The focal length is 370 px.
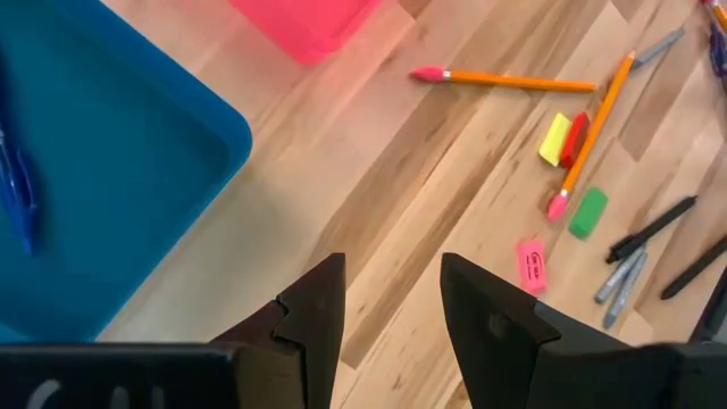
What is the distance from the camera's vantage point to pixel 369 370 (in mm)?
287

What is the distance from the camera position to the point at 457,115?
31.1cm

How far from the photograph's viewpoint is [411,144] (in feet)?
0.98

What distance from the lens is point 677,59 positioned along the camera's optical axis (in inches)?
15.51

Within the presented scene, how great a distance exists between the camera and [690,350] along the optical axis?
36 mm

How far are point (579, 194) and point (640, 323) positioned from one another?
15.7 cm

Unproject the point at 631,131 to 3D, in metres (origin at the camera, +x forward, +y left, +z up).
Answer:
(0.373, -0.272, 0.079)

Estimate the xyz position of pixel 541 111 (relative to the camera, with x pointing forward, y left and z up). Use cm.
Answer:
(33.8, -16.2, 8.9)

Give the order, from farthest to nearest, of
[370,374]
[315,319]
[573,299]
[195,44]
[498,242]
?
[573,299]
[498,242]
[370,374]
[195,44]
[315,319]

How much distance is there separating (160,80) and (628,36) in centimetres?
43.3

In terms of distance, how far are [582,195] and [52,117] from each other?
0.42 meters

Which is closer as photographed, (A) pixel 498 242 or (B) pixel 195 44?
(B) pixel 195 44

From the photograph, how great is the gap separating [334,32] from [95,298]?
24.6 cm

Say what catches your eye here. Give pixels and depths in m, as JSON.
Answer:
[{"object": "blue pen", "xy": [17, 199], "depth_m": 0.212}]

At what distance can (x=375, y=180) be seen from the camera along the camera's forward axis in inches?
11.35

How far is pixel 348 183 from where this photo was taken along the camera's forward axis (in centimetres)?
28.1

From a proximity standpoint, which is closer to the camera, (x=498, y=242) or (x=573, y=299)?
(x=498, y=242)

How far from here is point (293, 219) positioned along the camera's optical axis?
10.58 inches
